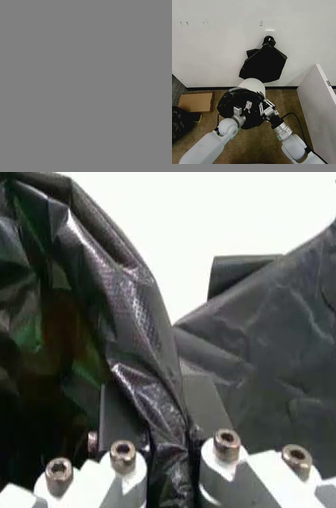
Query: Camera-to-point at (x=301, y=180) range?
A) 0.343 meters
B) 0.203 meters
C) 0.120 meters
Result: A)
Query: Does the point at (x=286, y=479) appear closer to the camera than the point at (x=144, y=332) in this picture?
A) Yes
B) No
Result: A)
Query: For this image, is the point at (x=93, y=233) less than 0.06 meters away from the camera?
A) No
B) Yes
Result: A)
